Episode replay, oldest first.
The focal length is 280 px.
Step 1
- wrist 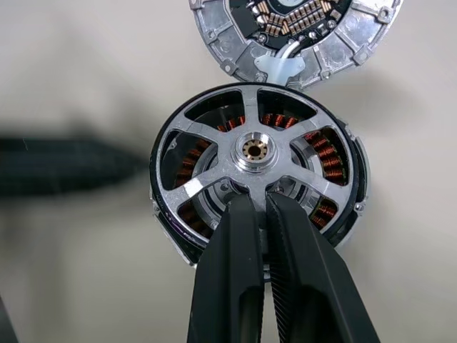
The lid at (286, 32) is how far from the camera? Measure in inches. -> 4.7
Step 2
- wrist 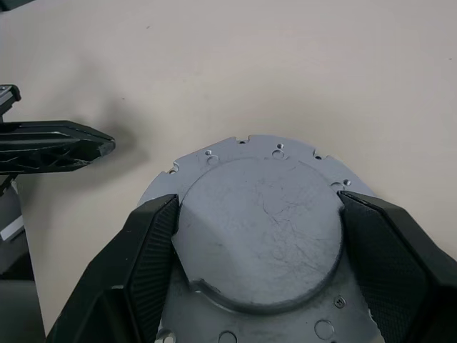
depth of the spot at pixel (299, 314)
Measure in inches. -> 3.0
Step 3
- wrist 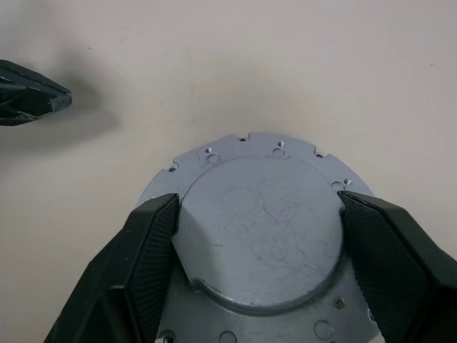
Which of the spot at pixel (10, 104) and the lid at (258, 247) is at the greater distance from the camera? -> spot at pixel (10, 104)
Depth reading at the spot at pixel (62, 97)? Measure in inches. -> 5.9
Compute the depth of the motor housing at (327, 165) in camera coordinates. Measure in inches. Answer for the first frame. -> 4.0
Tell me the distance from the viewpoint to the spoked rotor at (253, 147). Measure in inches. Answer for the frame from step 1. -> 3.8
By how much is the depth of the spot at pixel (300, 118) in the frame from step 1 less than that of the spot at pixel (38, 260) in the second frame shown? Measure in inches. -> 2.6
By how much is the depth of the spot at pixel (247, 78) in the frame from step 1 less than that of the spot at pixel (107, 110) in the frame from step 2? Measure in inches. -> 4.5
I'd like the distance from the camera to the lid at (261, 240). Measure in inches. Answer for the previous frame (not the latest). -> 3.4
